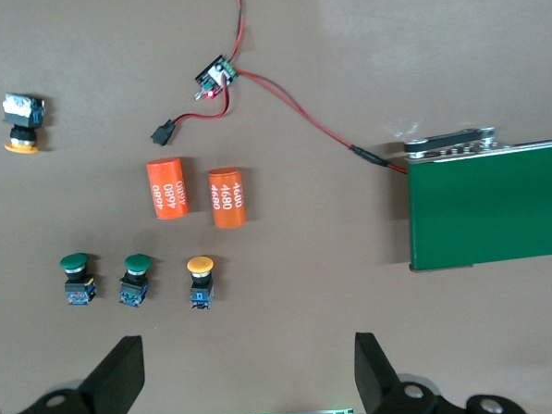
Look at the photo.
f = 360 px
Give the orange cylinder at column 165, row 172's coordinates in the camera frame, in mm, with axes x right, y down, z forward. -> (-148, -47, 488)
